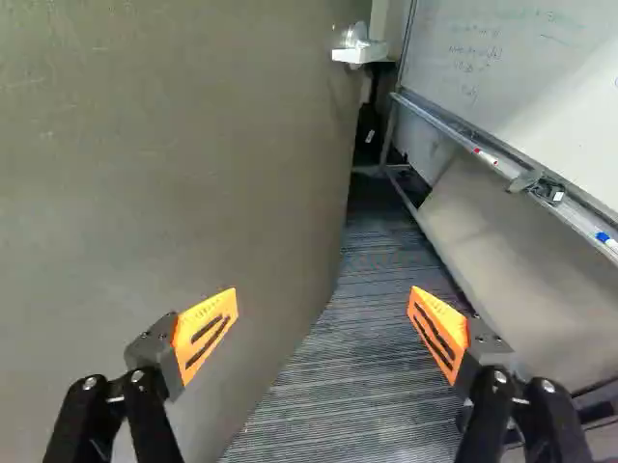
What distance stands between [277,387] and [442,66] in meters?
1.687

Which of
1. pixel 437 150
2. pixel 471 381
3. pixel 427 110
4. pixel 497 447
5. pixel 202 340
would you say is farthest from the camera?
pixel 437 150

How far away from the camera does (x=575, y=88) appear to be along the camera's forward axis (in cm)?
60.9

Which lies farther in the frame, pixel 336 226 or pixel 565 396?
pixel 336 226

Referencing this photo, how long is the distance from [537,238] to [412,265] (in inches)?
22.96

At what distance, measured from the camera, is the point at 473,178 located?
3.895 feet

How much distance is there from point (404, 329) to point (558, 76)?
1.044 m

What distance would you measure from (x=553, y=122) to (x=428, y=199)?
2.947 feet

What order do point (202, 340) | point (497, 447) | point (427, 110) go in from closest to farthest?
1. point (497, 447)
2. point (202, 340)
3. point (427, 110)

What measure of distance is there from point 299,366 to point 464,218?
1.115 m

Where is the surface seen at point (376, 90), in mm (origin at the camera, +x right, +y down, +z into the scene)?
(697, -1811, 2755)

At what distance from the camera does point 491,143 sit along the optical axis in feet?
2.960

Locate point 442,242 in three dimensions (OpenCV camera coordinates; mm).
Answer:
(748, 11, 1380)

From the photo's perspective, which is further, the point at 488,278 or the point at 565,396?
the point at 488,278

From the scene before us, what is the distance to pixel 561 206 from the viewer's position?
26.07 inches

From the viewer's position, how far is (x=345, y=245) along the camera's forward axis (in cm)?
145.8

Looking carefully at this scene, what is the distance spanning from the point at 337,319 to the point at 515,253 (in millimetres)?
819

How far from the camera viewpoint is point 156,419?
86mm

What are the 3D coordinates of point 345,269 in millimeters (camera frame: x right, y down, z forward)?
(155, 165, 1318)

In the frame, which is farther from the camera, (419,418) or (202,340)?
(419,418)

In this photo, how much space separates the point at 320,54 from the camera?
0.457 metres

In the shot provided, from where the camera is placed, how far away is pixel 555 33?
637 millimetres

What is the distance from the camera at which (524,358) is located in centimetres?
89.7
